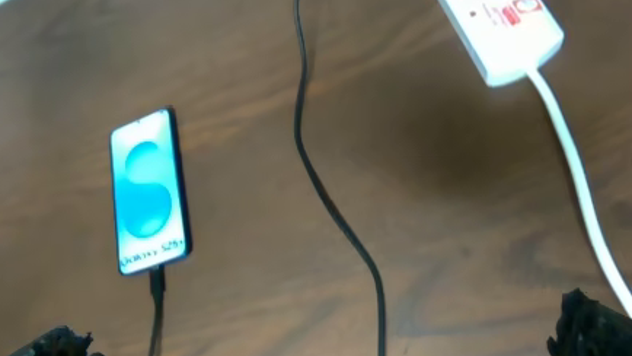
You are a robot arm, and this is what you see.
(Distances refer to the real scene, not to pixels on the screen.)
From point <57, 12> to point <72, 82> it is 12.4 cm.
From the lens, point <131, 272> is about 42.7 cm away.
Looking through the camera, point <388, 340> is about 34.9 cm away.
The camera's distance to point <389, 248> comes out to 37.2 cm.
Depth comparison of point <72, 82> and point <594, 51>: the farther is point <72, 82>.
The z-distance from the camera to point <57, 12> is 59.7 cm.
Point <77, 53> has a depth from the camera of 55.8 cm.
